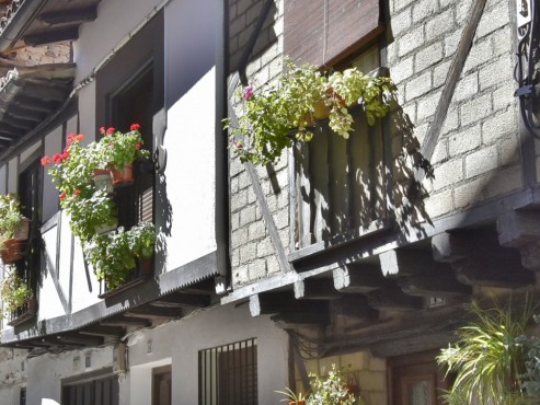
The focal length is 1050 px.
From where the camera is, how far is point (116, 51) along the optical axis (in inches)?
454

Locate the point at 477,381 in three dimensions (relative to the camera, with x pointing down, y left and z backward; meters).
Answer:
(1.00, -1.15, -5.86)

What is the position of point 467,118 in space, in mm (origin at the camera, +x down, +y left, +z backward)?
(-485, -1143, -6130)

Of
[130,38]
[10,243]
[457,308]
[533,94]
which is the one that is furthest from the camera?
[10,243]

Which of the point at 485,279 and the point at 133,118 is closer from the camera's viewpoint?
the point at 485,279

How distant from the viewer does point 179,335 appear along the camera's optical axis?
10535 millimetres

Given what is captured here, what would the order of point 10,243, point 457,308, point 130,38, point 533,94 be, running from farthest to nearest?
point 10,243
point 130,38
point 457,308
point 533,94

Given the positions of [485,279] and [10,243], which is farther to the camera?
[10,243]

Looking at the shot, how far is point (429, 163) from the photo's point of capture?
638 centimetres

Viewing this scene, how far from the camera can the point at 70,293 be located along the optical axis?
38.9ft

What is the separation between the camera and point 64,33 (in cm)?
1283

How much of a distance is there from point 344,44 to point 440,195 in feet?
5.30

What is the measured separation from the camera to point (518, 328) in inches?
231

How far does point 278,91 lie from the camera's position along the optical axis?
24.1 ft

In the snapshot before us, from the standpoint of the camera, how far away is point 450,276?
261 inches

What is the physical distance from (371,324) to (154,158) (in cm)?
337

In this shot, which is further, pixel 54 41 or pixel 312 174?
pixel 54 41

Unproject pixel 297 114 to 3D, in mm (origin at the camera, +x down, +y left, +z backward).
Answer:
(-600, -187, -7202)

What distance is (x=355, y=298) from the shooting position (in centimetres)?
764

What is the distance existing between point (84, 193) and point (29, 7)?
223cm

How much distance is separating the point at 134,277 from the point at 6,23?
12.3 feet

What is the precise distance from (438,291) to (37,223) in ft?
26.0

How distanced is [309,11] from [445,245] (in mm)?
2615
